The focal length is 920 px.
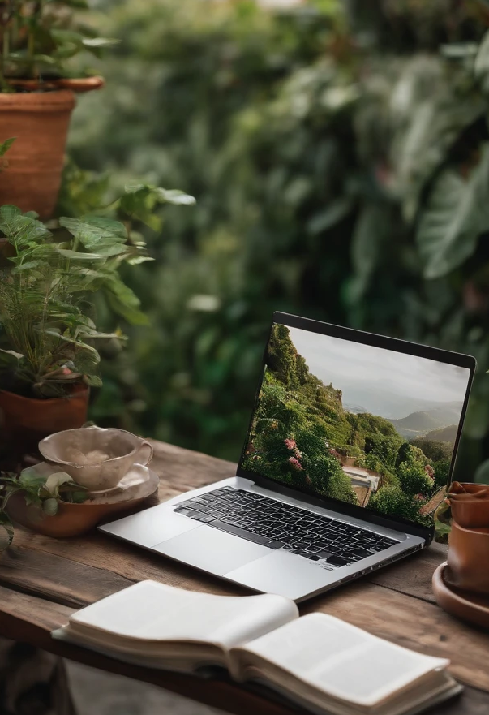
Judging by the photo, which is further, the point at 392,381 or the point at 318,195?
the point at 318,195

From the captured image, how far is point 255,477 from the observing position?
56.2 inches

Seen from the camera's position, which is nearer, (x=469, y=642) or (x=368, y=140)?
(x=469, y=642)

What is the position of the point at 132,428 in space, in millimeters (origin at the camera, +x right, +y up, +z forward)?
(-297, -186, 2449)

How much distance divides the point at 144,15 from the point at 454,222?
10.3ft

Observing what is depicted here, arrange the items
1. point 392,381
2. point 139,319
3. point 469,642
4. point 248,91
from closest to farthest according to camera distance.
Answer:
point 469,642 → point 392,381 → point 139,319 → point 248,91

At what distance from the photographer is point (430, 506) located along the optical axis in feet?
4.08

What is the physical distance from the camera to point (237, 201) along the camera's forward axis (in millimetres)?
3739

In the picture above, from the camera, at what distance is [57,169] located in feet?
5.39

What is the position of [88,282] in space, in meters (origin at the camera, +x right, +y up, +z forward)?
(-0.24, 0.11, 1.38)

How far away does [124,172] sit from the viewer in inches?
169

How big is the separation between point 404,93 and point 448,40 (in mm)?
241

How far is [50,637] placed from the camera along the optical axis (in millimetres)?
1055

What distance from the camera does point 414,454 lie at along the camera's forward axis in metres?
1.24

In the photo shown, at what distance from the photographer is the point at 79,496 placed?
4.19 ft

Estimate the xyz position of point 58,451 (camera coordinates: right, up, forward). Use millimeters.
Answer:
(-272, -137, 1349)

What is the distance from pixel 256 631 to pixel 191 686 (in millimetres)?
88

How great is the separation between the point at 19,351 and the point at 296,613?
0.61 m

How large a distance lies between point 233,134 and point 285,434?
109 inches

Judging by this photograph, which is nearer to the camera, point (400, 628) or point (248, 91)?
point (400, 628)

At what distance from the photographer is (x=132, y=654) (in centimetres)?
100

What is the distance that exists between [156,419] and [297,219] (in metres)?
0.96

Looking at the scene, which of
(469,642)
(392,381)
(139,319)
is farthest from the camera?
(139,319)
